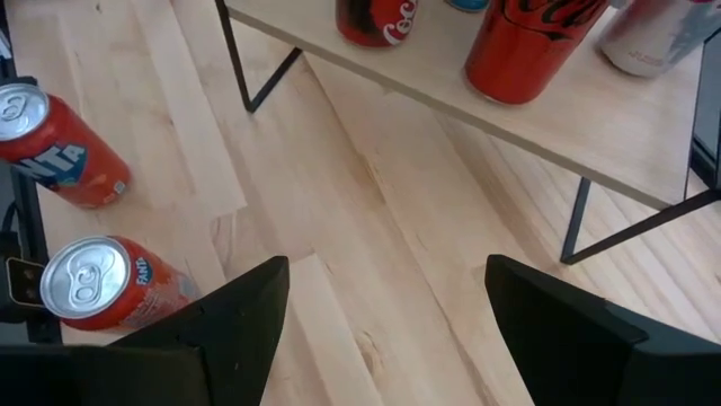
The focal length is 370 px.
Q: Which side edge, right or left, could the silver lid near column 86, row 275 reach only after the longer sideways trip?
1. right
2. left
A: 1. right
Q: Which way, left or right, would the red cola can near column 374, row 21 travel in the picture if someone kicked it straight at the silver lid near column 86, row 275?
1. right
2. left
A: 2. left
